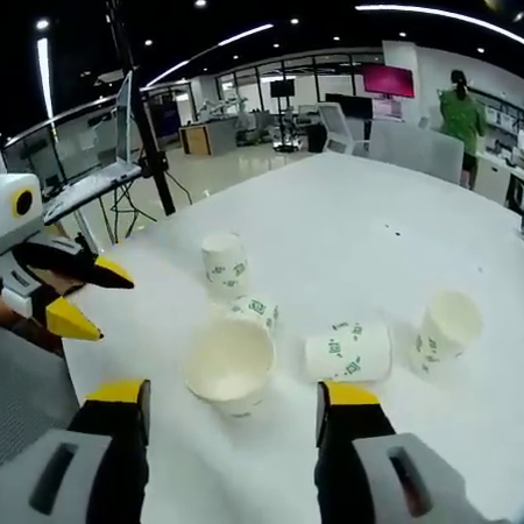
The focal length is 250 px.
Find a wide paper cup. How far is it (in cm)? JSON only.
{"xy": [224, 255], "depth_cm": 31.4}
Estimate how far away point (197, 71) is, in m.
4.759
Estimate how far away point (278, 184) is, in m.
0.709
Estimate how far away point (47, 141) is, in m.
3.787
